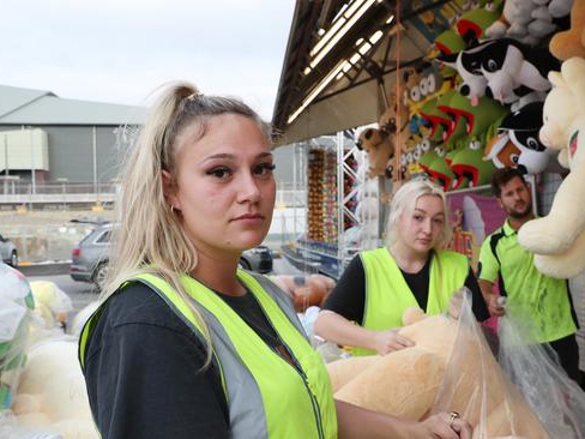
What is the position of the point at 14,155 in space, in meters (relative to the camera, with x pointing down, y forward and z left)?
(-1.79, 15.65, 7.75)

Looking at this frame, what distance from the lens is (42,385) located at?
2348 millimetres

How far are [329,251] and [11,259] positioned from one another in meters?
8.86

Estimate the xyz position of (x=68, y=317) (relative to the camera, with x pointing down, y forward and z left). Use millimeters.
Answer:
(677, 3874, 1548)

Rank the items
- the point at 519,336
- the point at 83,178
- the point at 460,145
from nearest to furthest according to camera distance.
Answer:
the point at 519,336, the point at 460,145, the point at 83,178

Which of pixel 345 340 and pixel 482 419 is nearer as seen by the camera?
pixel 482 419

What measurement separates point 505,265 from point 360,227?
737 centimetres

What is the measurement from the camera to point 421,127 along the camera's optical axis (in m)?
6.85

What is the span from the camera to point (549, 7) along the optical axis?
13.0 feet

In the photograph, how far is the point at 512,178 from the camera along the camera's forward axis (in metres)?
3.32

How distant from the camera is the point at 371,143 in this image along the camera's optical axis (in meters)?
9.12

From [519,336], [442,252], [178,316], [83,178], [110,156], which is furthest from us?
[83,178]

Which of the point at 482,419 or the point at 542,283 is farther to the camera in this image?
the point at 542,283

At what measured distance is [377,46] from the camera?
8.32 m

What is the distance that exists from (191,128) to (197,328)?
14.0 inches

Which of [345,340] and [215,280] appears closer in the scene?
[215,280]

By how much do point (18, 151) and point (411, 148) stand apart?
12726 mm

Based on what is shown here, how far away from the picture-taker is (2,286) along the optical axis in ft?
6.05

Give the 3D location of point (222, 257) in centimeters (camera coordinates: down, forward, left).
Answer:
(7, 103, 13)

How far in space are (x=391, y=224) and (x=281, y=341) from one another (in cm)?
154

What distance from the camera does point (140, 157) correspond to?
991 millimetres

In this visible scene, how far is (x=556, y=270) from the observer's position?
2845mm

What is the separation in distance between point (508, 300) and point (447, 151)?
4.15 m
